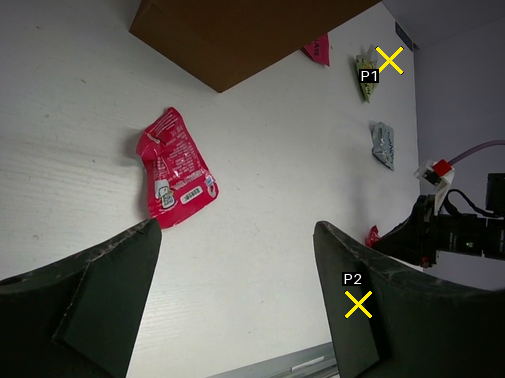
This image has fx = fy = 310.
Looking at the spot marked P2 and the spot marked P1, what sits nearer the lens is the spot marked P2.
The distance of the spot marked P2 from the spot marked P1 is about 75.1cm.
